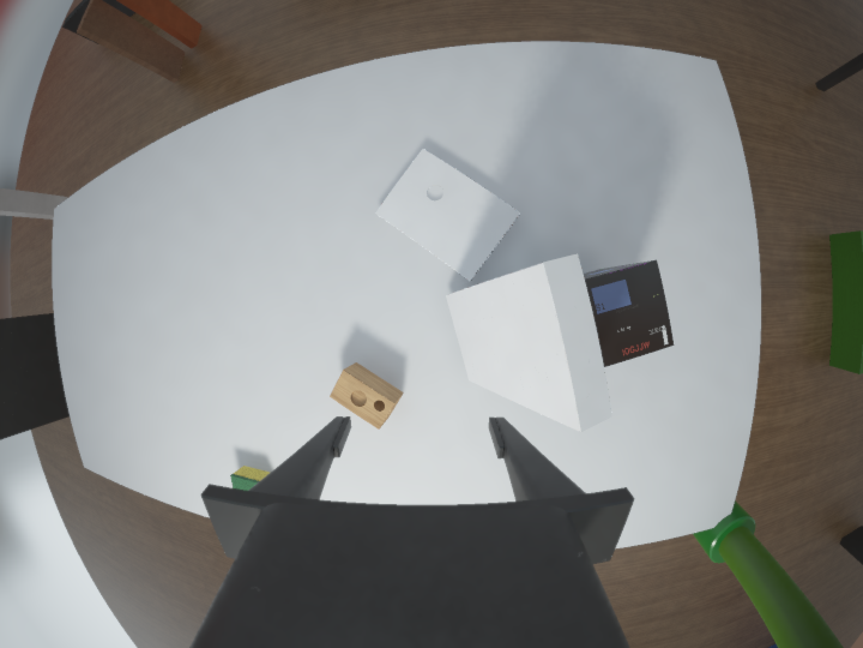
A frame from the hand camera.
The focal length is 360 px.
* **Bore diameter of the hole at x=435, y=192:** 0.7 inches
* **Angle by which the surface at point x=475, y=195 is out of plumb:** 90 degrees
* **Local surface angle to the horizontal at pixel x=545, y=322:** 68 degrees
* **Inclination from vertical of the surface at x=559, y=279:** 68 degrees
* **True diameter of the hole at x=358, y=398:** 0.7 inches
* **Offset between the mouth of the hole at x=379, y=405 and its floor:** 0.5 inches
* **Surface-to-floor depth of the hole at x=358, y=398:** 0.2 inches
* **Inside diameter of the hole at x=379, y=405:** 0.5 inches
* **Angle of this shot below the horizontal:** 79 degrees
